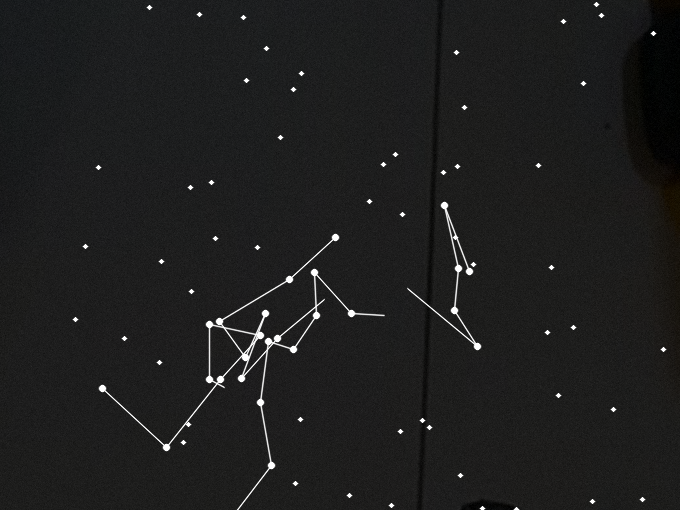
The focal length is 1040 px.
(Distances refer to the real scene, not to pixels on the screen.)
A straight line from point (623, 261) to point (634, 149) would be 6.2 cm long.
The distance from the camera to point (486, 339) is 59.9 cm.
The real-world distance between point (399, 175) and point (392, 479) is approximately 17.3 cm.
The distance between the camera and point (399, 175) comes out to 58.7 cm.
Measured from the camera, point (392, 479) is 59.3 cm away.
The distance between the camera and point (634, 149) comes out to 60.4 cm.
